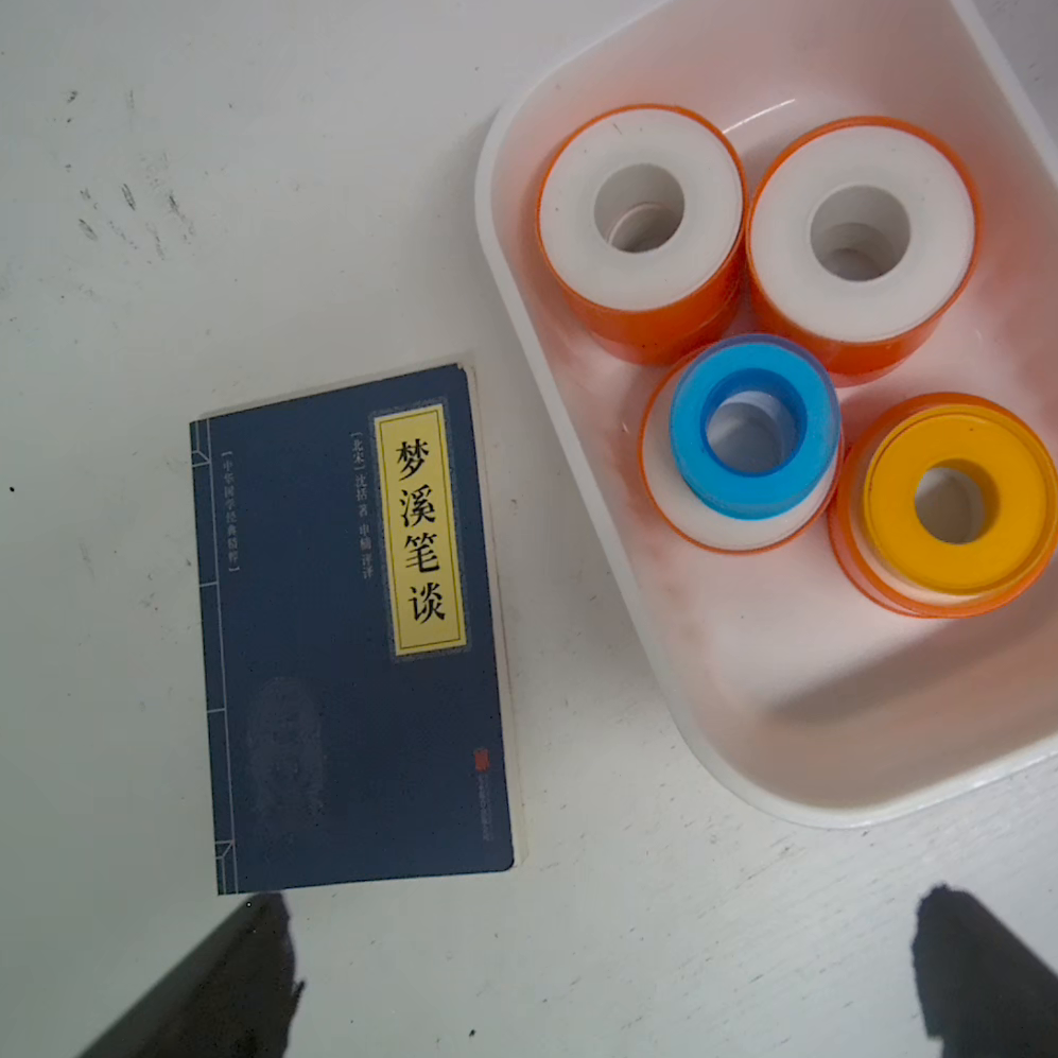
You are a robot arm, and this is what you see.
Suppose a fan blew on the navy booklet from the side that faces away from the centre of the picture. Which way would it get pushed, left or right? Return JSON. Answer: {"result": "right"}
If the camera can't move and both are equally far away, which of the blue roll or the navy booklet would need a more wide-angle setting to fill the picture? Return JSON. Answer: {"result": "the navy booklet"}
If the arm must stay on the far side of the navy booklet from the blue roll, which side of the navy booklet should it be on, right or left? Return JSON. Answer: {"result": "left"}
